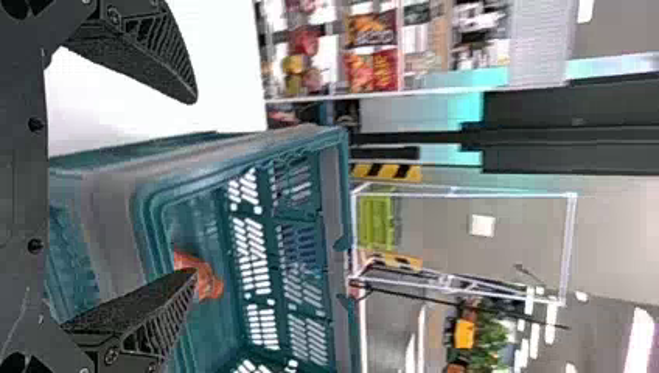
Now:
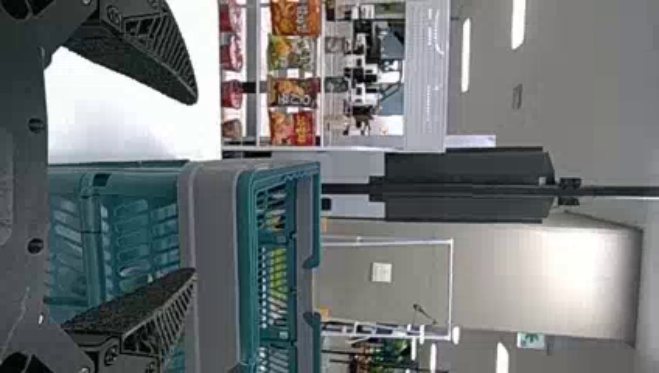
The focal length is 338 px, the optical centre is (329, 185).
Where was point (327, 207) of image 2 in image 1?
[414, 156]
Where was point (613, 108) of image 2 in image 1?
out of view
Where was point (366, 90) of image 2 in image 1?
[483, 10]
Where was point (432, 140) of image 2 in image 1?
[549, 72]
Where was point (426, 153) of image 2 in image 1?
[539, 88]
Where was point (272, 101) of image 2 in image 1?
[348, 43]
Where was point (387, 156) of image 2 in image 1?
[487, 95]
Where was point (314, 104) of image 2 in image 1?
[396, 41]
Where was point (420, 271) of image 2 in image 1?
[529, 227]
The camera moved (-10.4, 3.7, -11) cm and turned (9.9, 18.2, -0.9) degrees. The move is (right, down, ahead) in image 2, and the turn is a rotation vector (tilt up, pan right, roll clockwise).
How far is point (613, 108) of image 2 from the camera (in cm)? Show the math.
Same point in image 1: out of view, so can't triangulate
Depth ≈ 241.1 cm
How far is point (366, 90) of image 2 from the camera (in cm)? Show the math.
Same point in image 1: (483, 10)
Lens distortion: small
With the camera's turn undone = (483, 10) rotated by (-9.9, -18.2, 0.9) degrees = (362, 91)
Shift in x = 362 − 366 = -4 px, too small to triangulate
Depth ≈ 619.7 cm
